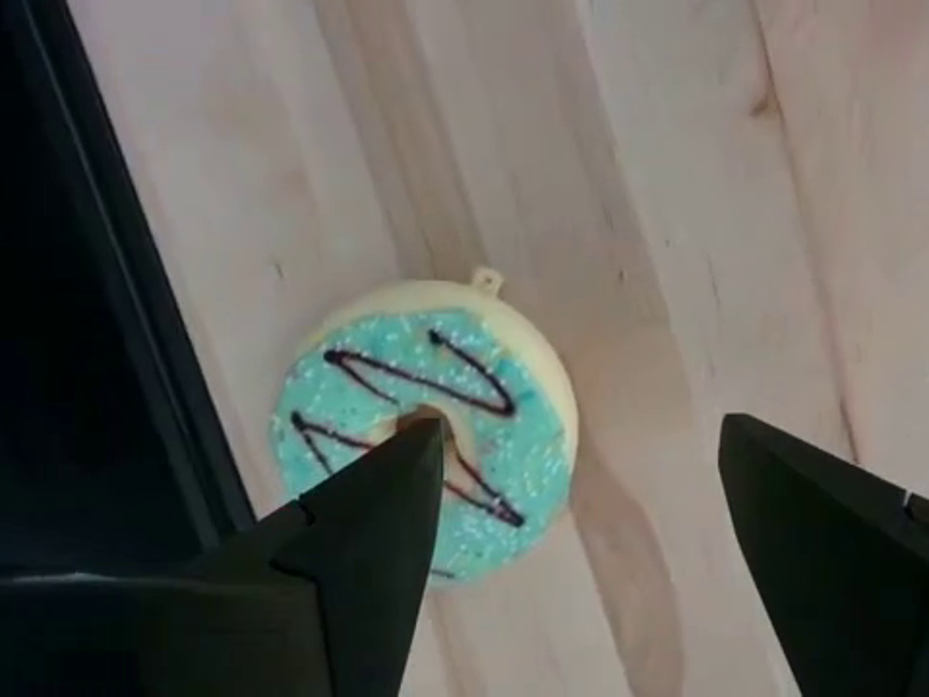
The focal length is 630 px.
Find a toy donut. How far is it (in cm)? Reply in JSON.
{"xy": [430, 347], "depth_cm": 15.6}
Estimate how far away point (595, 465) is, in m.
0.18
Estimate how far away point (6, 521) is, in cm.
21.0
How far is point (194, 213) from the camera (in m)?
0.19
